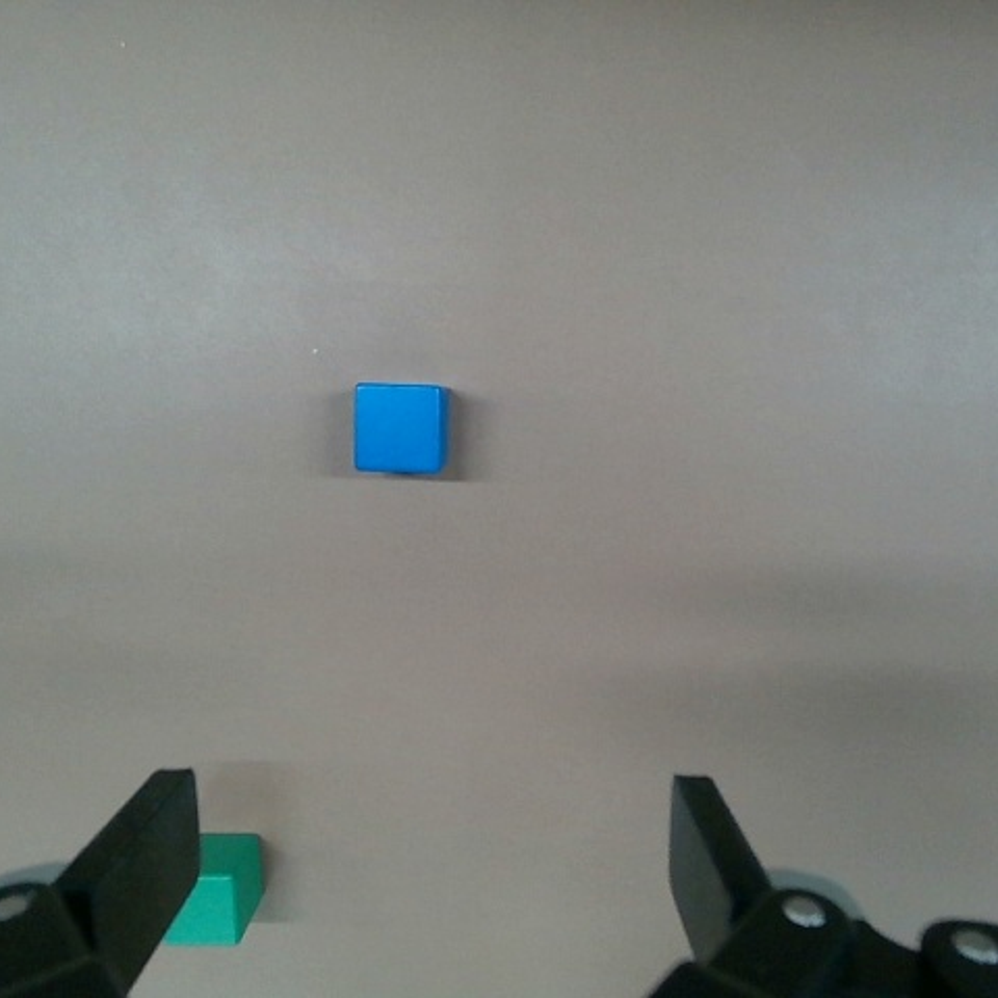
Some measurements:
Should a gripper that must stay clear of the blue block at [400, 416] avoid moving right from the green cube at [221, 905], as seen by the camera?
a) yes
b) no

a

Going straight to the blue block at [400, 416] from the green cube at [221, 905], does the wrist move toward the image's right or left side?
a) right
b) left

a

